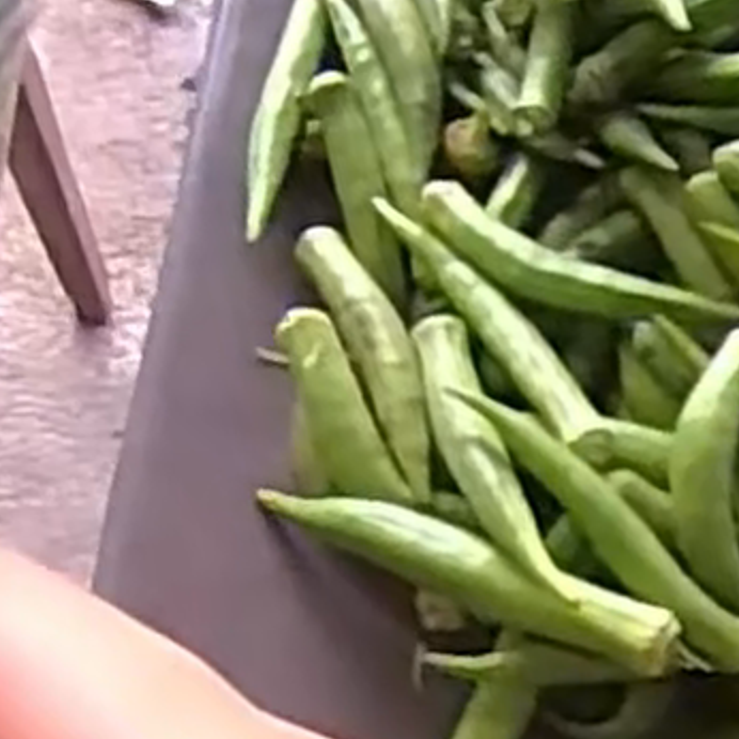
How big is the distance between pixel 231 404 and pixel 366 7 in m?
0.164

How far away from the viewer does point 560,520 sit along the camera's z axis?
49.3 cm

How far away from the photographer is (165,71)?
149.7 cm

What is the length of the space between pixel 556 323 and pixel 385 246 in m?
0.066

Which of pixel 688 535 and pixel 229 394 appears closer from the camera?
pixel 688 535

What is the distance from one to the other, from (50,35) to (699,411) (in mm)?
1118

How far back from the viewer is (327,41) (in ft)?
1.982

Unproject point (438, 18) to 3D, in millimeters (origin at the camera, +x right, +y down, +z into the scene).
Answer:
(25, -126, 585)

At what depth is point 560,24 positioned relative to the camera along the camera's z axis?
557 millimetres

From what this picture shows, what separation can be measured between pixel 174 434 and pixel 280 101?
0.134 meters

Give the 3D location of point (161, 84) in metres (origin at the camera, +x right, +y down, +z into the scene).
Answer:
(-0.192, -0.263, 1.490)

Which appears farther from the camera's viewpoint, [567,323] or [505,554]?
[567,323]

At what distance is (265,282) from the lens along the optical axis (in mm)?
572

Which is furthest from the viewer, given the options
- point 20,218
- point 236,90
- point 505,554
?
point 20,218

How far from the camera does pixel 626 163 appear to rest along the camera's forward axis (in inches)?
21.55

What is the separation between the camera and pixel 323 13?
605 millimetres

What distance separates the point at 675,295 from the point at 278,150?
14.5 cm

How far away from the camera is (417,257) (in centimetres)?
55.5

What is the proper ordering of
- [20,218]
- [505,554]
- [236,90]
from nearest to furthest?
[505,554], [236,90], [20,218]

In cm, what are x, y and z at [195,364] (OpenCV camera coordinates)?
(-5.7, -0.2, 53.8)

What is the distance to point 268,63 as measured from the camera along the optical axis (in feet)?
1.987

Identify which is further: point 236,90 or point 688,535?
point 236,90

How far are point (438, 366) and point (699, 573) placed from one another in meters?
0.107
